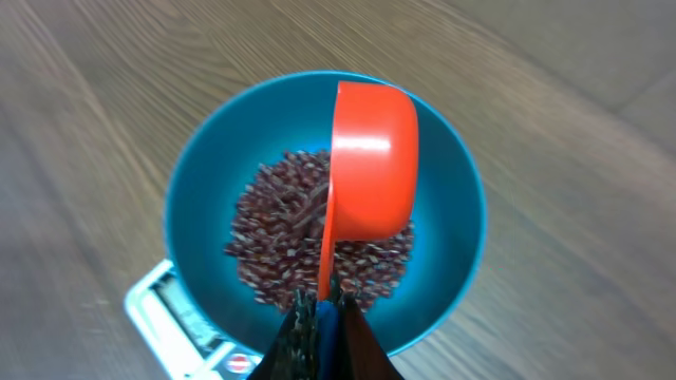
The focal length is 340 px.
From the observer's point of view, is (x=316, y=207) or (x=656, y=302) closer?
(x=316, y=207)

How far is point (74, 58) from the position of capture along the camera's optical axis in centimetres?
35.5

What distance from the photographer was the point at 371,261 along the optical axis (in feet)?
0.71

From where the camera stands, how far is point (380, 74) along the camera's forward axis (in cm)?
35.4

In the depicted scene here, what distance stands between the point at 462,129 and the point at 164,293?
28.7 centimetres

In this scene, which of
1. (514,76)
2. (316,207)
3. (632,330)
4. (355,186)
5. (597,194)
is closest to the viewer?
(355,186)

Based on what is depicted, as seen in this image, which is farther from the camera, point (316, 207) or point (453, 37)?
point (453, 37)

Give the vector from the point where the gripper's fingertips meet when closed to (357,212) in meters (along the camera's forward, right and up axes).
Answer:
(0.022, 0.008, 0.027)

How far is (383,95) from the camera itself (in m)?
0.12

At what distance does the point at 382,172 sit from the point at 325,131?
144 mm

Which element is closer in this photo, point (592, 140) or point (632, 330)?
point (632, 330)

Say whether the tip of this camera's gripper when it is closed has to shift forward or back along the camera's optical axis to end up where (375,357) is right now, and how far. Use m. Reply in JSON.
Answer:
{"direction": "back", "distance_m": 0.034}

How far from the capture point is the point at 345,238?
0.417 ft

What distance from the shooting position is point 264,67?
355 millimetres

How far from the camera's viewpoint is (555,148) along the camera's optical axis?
0.32 metres

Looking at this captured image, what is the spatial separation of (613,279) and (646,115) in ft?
0.55

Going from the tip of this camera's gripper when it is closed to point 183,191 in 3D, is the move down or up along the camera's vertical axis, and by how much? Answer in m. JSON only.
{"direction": "up", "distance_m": 0.033}

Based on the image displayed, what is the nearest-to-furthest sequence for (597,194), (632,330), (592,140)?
(632,330), (597,194), (592,140)

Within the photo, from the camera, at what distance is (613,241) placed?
280 millimetres

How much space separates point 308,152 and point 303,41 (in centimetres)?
17.6

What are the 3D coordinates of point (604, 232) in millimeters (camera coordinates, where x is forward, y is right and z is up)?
(283, 225, -37)

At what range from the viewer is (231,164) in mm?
228

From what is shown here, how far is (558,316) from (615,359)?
44mm

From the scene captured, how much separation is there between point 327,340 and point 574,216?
11.74 inches

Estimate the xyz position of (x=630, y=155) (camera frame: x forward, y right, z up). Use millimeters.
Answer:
(317, 275, 31)

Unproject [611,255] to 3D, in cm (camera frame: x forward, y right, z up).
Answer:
(27.5, 22.3, -5.5)

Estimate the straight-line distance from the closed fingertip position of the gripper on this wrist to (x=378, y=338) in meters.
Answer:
0.10
